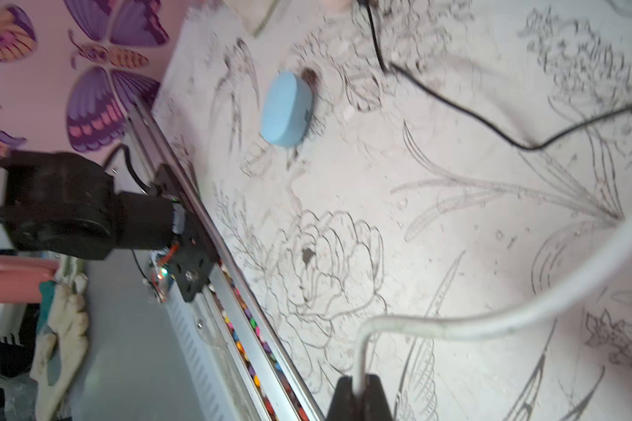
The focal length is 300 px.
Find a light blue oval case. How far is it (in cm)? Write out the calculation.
Position in the image: (288, 106)
Edge pixels: (264, 103), (310, 116)
Size in pixels = sqrt((310 - 264)^2 + (116 - 103)^2) = 48 px
Real size ≈ 4.3 cm
Depth = focal length * real size / size in pixels = 300 * 4.3 / 48 = 26.9 cm
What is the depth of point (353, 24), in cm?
25.2
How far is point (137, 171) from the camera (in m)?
0.50
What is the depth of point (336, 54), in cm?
26.0
